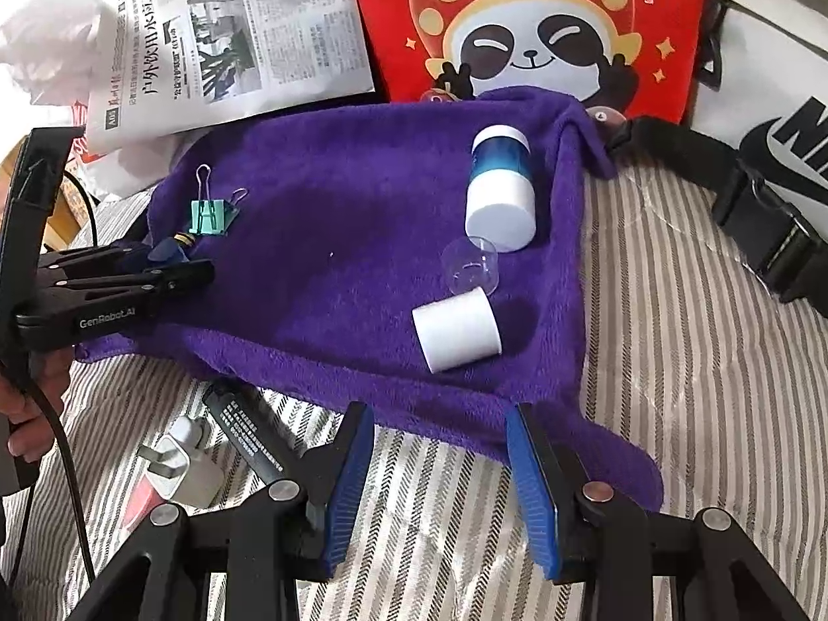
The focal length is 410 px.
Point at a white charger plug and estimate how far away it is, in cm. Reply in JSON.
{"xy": [184, 459], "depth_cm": 15.0}
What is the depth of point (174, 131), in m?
0.269
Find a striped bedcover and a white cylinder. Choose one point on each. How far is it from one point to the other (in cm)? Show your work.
Striped bedcover: pixel (731, 423), depth ≈ 14.3 cm
White cylinder: pixel (457, 328), depth ≈ 16.1 cm
Gap across the image ≈ 13.0 cm
Depth gap = 16.1 − 14.3 = 1.8 cm
Total distance = √(gap across the image² + depth gap²) = √(13.0² + 1.8²) = 13.1 cm
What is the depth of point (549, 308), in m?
0.155
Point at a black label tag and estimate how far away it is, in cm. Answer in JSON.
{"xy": [247, 433], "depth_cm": 17.0}
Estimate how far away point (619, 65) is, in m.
0.212
